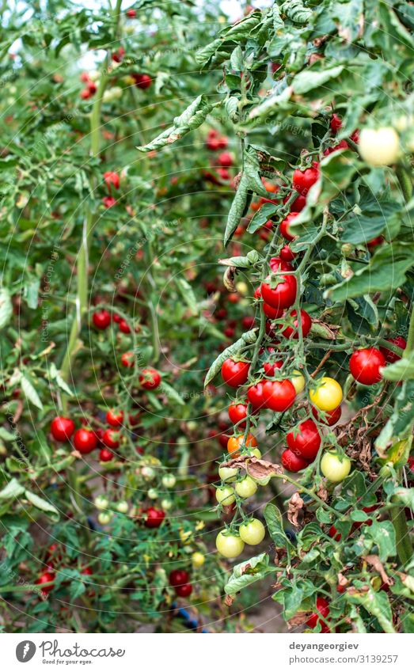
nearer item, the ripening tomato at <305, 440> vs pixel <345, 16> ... pixel <345, 16>
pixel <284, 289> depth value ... 104 centimeters
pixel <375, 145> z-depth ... 85 centimeters
